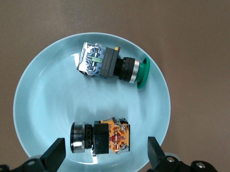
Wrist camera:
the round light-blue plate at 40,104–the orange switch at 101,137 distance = 8.8 centimetres.
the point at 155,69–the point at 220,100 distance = 11.6 centimetres.
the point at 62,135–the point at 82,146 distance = 4.2 centimetres.
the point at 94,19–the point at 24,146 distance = 17.5 centimetres.
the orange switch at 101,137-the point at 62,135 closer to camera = The orange switch at 101,137.
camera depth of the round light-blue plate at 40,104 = 17.3 centimetres.
